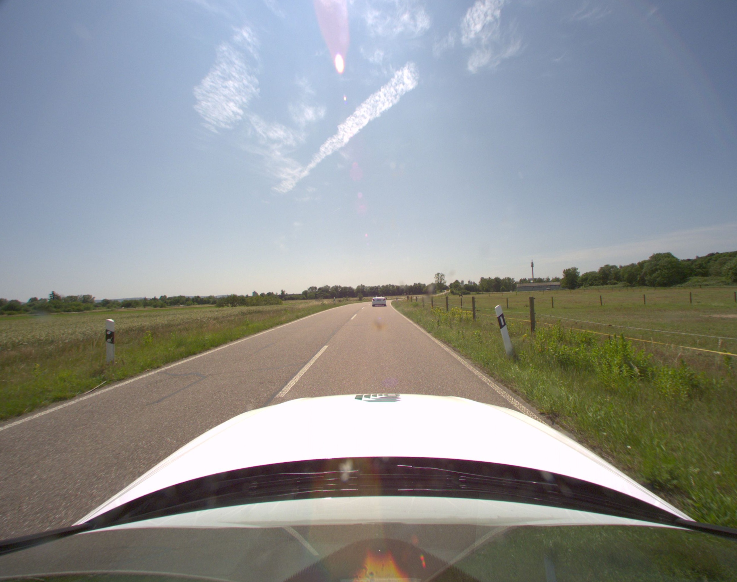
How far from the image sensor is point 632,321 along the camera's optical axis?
13.4 meters

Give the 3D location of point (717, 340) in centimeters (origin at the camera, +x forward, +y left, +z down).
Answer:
(819, -1021, 149)

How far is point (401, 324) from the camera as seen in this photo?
42.5ft

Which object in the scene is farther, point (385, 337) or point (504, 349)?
point (385, 337)

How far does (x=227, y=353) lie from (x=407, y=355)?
188 inches

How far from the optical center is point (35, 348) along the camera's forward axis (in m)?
8.98

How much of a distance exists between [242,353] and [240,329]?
4.84m

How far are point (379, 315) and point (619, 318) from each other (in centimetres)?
1382

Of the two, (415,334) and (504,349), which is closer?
(504,349)

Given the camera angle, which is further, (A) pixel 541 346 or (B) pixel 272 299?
(B) pixel 272 299

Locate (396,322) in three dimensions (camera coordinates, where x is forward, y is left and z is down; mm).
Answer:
(14047, -1183, 1676)

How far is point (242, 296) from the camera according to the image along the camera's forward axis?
222 ft

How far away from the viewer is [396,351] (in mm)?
7094

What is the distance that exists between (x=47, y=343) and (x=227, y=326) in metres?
6.23

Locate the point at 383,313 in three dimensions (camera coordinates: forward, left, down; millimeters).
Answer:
(20122, -685, 1762)

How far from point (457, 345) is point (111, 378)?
24.4 feet

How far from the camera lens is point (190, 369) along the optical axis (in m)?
5.89

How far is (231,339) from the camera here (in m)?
9.38

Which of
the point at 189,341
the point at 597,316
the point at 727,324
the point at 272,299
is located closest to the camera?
the point at 189,341

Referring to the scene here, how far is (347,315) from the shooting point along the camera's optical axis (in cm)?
1895

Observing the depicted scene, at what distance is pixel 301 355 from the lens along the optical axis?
6859 millimetres

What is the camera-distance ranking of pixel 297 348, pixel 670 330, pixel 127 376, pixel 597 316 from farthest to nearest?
pixel 597 316
pixel 670 330
pixel 297 348
pixel 127 376

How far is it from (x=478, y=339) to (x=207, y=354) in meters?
7.26
